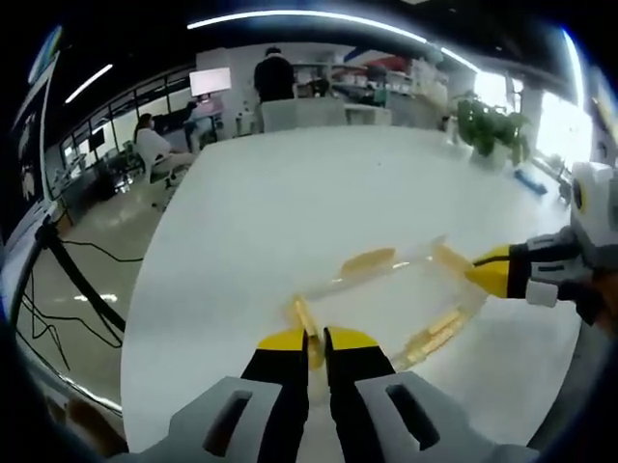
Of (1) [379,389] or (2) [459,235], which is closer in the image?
(1) [379,389]

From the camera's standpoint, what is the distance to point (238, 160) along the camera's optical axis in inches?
21.95

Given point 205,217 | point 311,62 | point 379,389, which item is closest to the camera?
point 379,389

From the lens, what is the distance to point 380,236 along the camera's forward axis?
260mm

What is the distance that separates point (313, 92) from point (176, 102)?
272.2 cm

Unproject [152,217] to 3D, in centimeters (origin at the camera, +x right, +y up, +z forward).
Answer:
(-182.7, 17.5, 176.3)

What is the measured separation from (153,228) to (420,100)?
8.775ft

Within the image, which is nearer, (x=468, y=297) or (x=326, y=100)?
(x=468, y=297)

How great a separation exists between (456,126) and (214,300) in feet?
3.478

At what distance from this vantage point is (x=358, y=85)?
3.621m

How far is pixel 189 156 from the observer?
1821 mm

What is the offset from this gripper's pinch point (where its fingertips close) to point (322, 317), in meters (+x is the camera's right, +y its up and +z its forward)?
(0.009, -0.027, 0.051)

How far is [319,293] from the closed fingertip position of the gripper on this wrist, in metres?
0.074

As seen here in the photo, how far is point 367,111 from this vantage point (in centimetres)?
260.0

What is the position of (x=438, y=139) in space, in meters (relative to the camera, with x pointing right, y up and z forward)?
(0.655, 0.495, 0.857)

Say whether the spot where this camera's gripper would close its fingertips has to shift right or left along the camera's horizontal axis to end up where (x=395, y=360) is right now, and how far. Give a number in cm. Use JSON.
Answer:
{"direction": "right", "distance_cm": 6.4}

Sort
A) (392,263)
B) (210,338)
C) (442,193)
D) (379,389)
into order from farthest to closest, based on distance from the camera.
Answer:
(442,193) > (392,263) > (210,338) > (379,389)

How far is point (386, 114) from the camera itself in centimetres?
240.0

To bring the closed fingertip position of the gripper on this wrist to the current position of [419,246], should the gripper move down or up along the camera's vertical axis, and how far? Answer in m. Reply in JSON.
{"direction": "up", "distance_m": 0.033}

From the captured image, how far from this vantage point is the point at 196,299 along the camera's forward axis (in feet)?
0.625

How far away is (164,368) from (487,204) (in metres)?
0.590

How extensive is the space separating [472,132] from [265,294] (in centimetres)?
88.4

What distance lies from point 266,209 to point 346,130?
733 millimetres

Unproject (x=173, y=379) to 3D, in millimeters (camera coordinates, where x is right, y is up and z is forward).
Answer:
(-129, -134, 116)

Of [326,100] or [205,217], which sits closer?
[205,217]

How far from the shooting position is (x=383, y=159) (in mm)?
509

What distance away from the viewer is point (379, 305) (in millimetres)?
182
